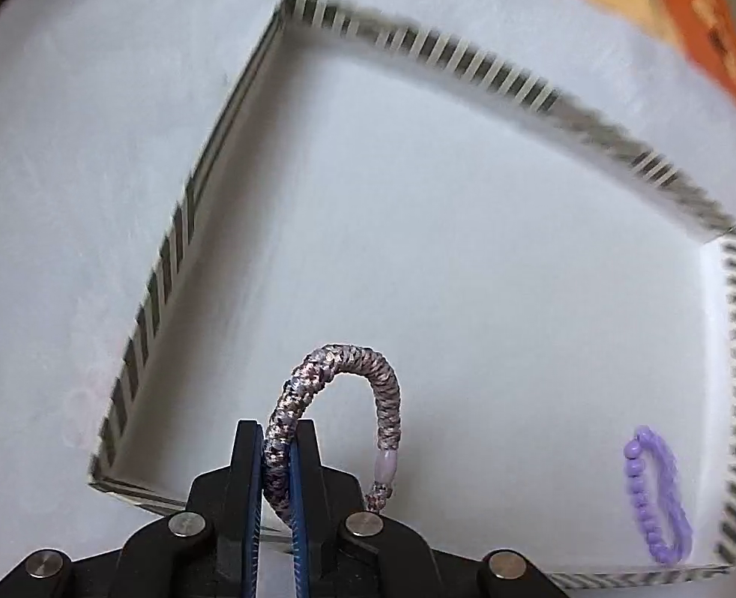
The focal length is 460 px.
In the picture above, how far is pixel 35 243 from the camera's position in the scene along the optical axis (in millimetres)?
154

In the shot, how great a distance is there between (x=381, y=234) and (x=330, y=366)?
105 mm

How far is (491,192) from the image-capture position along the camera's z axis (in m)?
0.230

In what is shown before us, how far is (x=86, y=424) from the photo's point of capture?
139 millimetres

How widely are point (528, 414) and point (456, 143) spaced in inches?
5.44

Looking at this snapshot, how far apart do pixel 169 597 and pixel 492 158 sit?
23.9cm

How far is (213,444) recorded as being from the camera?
0.150 m

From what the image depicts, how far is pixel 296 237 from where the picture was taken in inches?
7.45

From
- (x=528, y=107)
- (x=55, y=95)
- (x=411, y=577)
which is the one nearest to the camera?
(x=411, y=577)

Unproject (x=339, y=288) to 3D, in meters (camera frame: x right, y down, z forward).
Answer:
(-0.011, -0.004, 0.187)

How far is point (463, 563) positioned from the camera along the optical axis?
0.075m

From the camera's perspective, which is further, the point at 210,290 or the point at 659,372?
the point at 659,372

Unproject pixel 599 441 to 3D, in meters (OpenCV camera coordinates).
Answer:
(0.120, 0.068, 0.204)

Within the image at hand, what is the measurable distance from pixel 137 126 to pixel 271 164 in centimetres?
6.8

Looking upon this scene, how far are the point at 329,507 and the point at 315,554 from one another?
0.015 metres

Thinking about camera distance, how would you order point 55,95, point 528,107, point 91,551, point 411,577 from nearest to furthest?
point 411,577 < point 91,551 < point 55,95 < point 528,107

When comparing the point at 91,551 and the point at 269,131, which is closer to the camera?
the point at 91,551

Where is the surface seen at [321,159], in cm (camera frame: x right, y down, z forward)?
(-2.0, -6.4, 20.6)

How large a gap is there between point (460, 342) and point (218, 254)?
0.352ft

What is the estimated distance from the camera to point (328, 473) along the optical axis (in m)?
0.099

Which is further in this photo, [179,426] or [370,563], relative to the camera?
[179,426]

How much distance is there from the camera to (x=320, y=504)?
0.084 metres

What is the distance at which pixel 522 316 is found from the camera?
0.697 ft
